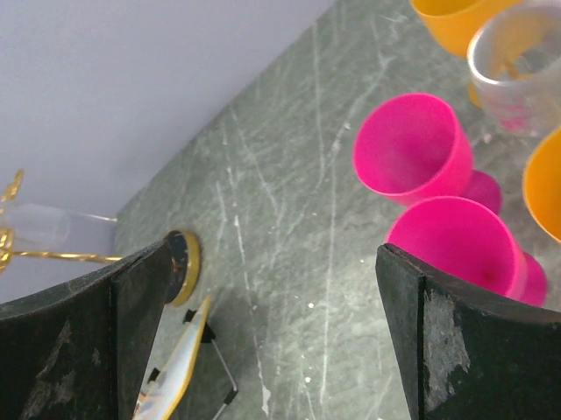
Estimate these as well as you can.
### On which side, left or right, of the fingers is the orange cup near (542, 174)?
Right

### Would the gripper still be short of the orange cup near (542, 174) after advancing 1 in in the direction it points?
Yes

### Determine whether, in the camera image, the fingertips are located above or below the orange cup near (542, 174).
Below

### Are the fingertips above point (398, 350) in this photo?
Yes

